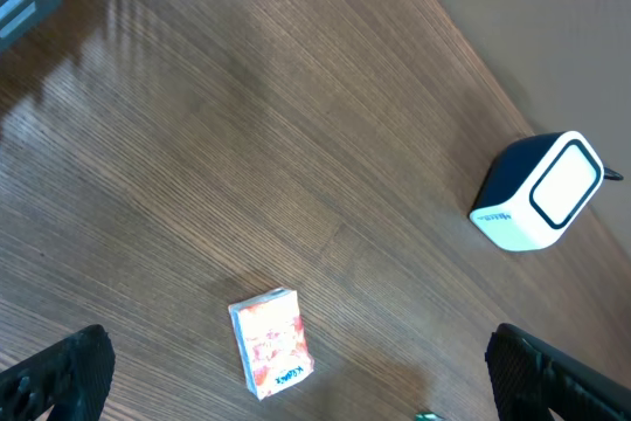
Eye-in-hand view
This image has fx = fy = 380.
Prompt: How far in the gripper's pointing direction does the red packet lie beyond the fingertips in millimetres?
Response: 156 millimetres

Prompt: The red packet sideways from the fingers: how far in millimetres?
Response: 27 millimetres left

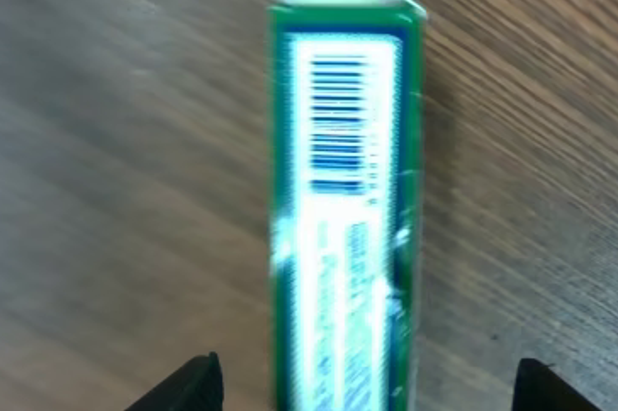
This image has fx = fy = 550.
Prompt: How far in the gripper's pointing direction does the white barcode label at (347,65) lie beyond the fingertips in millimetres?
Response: 12 millimetres

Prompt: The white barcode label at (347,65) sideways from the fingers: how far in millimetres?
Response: 3 millimetres left

